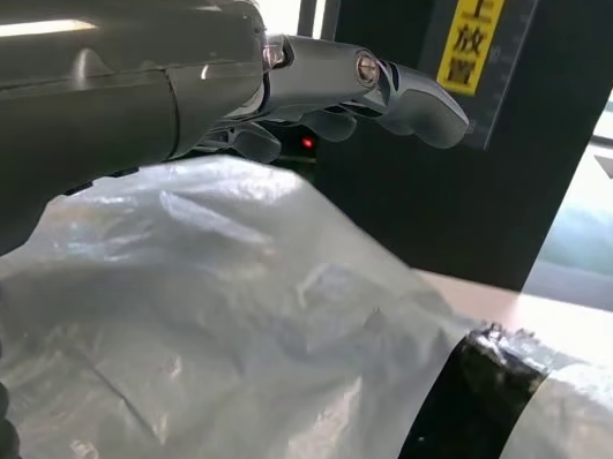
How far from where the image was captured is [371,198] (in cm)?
30.8

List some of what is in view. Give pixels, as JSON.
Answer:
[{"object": "crinkled package", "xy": [251, 350]}]

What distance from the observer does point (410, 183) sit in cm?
29.7

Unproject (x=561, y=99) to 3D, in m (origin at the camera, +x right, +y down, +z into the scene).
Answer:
(0.136, -0.069, 0.258)

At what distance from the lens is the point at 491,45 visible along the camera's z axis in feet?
0.828

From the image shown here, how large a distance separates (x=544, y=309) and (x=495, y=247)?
0.163ft

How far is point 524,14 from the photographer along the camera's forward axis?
243 millimetres

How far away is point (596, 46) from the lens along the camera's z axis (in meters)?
0.244

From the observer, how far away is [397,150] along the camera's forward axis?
11.39 inches

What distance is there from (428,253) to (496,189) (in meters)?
0.058

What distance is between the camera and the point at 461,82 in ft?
0.865

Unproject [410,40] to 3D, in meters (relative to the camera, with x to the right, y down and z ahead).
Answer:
(0.054, -0.098, 0.260)

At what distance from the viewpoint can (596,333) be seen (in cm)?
28.2
